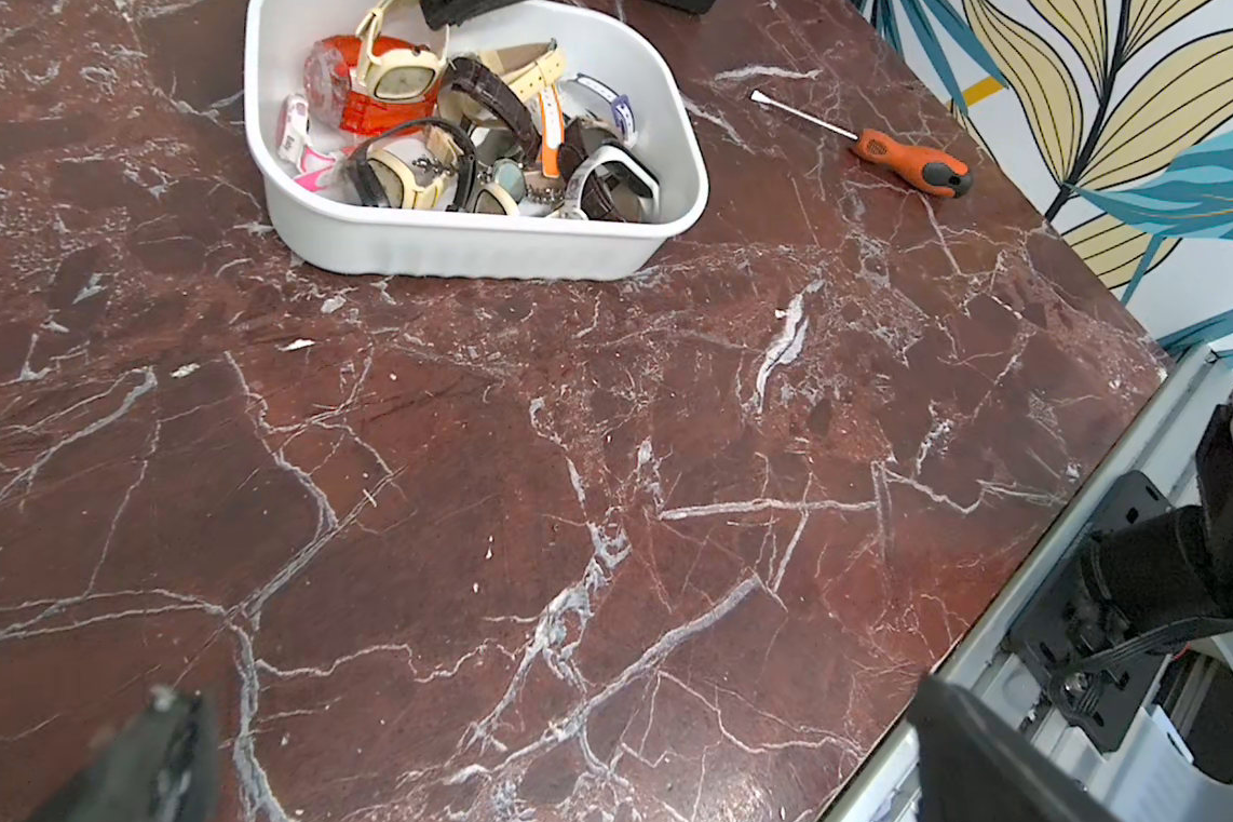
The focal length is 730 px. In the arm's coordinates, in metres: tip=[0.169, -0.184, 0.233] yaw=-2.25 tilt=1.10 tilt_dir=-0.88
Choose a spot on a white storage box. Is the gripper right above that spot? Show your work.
White storage box: pixel (482, 251)
Where the gripper would land: (337, 791)
Gap right in the picture ≈ 0.032 m
Gap up in the picture ≈ 0.224 m
Picture right, in the arm's axes = (cos(yaw), sin(yaw)) = (cos(-2.25), sin(-2.25)) = (-0.628, -0.778)
Picture up, in the arm's axes = (-sin(yaw), cos(yaw)) = (0.778, -0.628)
Move = gap right × picture right + gap up × picture up = 0.032 × (-0.628, -0.778) + 0.224 × (0.778, -0.628) = (0.154, -0.166) m
Target = tip + move = (0.169, -0.184) + (0.154, -0.166) = (0.323, -0.350) m
Distance to move = √(0.154² + (-0.166)²) = 0.226 m
Lined up (within 0.02 m)? 0.226 ≥ 0.02, so no
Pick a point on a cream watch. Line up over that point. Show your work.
Cream watch: pixel (404, 77)
Where the gripper would land: (337, 791)
Gap right in the picture ≈ -0.022 m, ignoring height (the point only appears right of the landing spot because of the viewpoint)
Gap up in the picture ≈ 0.317 m
Picture right, in the arm's axes = (cos(yaw), sin(yaw)) = (cos(-2.25), sin(-2.25)) = (-0.628, -0.778)
Picture up, in the arm's axes = (-sin(yaw), cos(yaw)) = (0.778, -0.628)
Move = gap right × picture right + gap up × picture up = -0.022 × (-0.628, -0.778) + 0.317 × (0.778, -0.628) = (0.260, -0.182) m
Target = tip + move = (0.169, -0.184) + (0.260, -0.182) = (0.429, -0.366) m
Distance to move = √(0.260² + (-0.182)²) = 0.317 m
Lined up already (within 0.02 m)? 0.317 ≥ 0.02, so no
